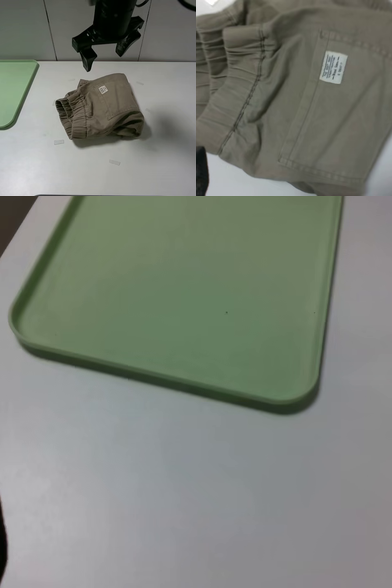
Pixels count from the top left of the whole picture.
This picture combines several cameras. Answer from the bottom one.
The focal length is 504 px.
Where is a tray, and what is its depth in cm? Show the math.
Position in the image: (181, 281)
Opposite edges: (36, 263), (329, 303)
Apparent size = sqrt((329 - 36)^2 + (303 - 263)^2) = 296 px
Physical size ≈ 27.5 cm
Depth = focal length * physical size / apparent size = 504 * 27.5 / 296 = 46.8 cm
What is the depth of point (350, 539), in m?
0.359
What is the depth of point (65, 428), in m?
0.393
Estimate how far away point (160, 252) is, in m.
0.499
